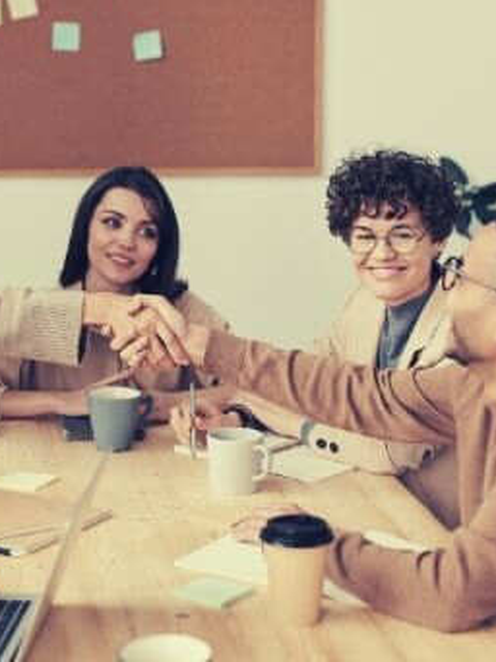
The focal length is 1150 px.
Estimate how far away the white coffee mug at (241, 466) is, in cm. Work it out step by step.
Edge pixels: (237, 427), (237, 496)
True size ≈ 10.8 cm
Apparent size = 496 - 427 = 69 px
Distance = focal length · true size / apparent size = 1150 · 10.8 / 69 = 180.0 cm
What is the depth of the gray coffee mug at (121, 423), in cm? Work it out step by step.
Edge pixels: (117, 385), (117, 452)
True size ≈ 12.2 cm
Apparent size = 452 - 385 = 67 px
Distance = focal length · true size / apparent size = 1150 · 12.2 / 67 = 209.4 cm
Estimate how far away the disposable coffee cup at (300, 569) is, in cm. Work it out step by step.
Edge pixels: (308, 513), (290, 621)
True size ≈ 12.6 cm
Apparent size = √((308 - 290)² + (621 - 513)²) = 109 px
Distance = focal length · true size / apparent size = 1150 · 12.6 / 109 = 132.9 cm
